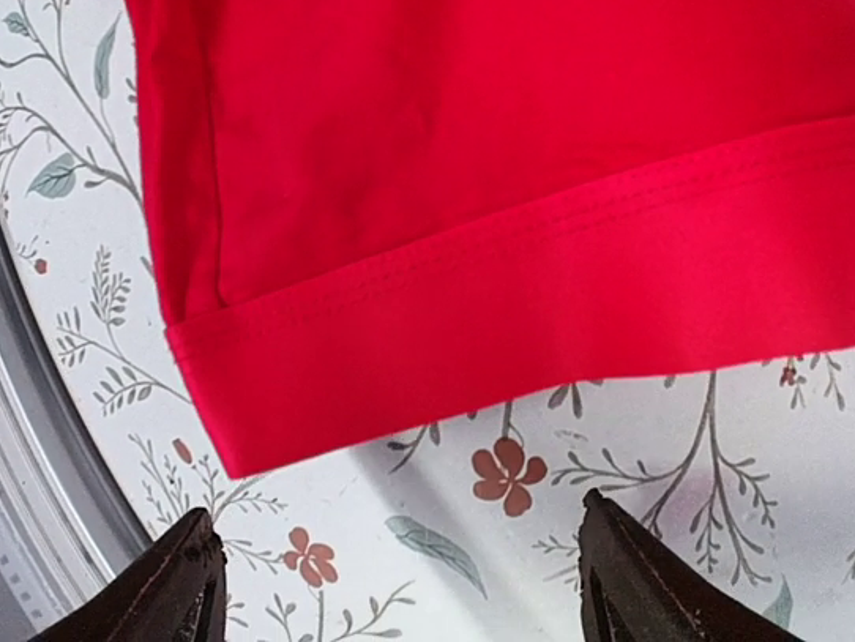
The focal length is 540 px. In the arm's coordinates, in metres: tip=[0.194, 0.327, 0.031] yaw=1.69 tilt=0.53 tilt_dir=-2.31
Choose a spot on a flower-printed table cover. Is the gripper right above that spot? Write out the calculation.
Flower-printed table cover: pixel (431, 532)
Spot straight below the gripper: (440, 480)
Offset right in the picture ≈ -0.002 m
Offset up in the picture ≈ -0.015 m
Picture right, in the arm's axes = (cos(yaw), sin(yaw)) = (cos(1.69), sin(1.69)) = (-0.119, 0.993)
Picture up, in the arm's axes = (-sin(yaw), cos(yaw)) = (-0.993, -0.119)
Move = offset right × picture right + offset up × picture up = -0.002 × (-0.119, 0.993) + (-0.015) × (-0.993, -0.119) = (0.015, 0.000) m
New position = tip + move = (0.194, 0.327) + (0.015, 0.000) = (0.209, 0.327) m
Length of the move = √(0.015² + 0.000²) = 0.015 m
Lined up (within 0.02 m)? 0.015 < 0.02, so yes
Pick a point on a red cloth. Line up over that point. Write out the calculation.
Red cloth: pixel (491, 144)
Spot straight below the gripper: (440, 480)
Offset right in the picture ≈ 0.013 m
Offset up in the picture ≈ 0.075 m
Picture right, in the arm's axes = (cos(yaw), sin(yaw)) = (cos(1.69), sin(1.69)) = (-0.119, 0.993)
Picture up, in the arm's axes = (-sin(yaw), cos(yaw)) = (-0.993, -0.119)
Move = offset right × picture right + offset up × picture up = 0.013 × (-0.119, 0.993) + 0.075 × (-0.993, -0.119) = (-0.076, 0.004) m
New position = tip + move = (0.194, 0.327) + (-0.076, 0.004) = (0.118, 0.331) m
Length of the move = √((-0.076)² + 0.004²) = 0.076 m
Lined up before moving (within 0.02 m)? 0.076 ≥ 0.02, so no
